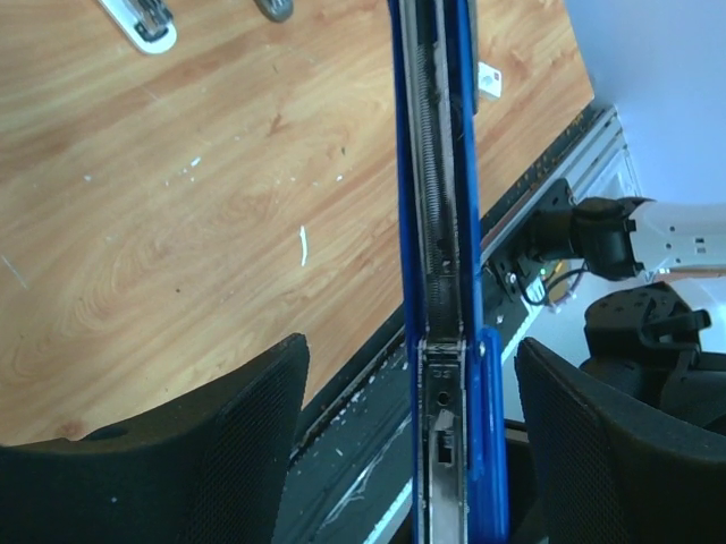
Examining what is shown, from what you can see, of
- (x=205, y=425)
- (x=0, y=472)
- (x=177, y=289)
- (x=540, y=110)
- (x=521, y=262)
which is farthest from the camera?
(x=540, y=110)

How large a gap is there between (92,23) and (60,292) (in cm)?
17.5

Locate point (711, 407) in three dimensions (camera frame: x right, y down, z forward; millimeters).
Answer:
(174, 68, 226)

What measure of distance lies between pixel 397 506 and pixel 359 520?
4.7cm

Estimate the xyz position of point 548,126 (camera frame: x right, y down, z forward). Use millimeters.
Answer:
(254, -199, 648)

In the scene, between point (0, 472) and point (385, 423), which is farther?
point (385, 423)

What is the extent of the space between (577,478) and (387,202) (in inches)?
16.19

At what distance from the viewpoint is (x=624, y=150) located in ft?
2.563

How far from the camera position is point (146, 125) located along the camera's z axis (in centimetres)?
35.4

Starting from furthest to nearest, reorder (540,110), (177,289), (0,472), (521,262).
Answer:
(540,110) → (521,262) → (177,289) → (0,472)

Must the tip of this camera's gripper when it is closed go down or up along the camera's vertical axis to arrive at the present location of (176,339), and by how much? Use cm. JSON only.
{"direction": "down", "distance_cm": 2.9}

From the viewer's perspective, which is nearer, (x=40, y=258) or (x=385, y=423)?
(x=40, y=258)

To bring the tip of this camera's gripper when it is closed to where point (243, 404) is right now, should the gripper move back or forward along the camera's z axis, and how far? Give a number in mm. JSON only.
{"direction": "back", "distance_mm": 57}

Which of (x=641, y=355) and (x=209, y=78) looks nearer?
(x=641, y=355)

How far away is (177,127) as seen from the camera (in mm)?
366

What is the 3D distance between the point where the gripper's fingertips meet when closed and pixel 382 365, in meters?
0.340

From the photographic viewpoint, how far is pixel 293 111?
1.380 ft

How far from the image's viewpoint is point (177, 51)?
365mm

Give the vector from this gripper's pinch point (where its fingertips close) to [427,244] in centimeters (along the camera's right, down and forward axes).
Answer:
(0.5, -2.9, 0.2)

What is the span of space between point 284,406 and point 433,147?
0.084 meters

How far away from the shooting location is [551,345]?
648mm

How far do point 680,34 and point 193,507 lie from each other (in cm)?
80.4

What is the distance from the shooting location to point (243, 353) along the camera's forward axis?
0.397m

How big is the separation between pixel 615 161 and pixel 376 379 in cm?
56.9

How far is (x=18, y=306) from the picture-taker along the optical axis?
31.3 centimetres

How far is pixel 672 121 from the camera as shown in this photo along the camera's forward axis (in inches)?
27.79

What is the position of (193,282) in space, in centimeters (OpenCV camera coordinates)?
(-12.3, 0.8, 37.3)
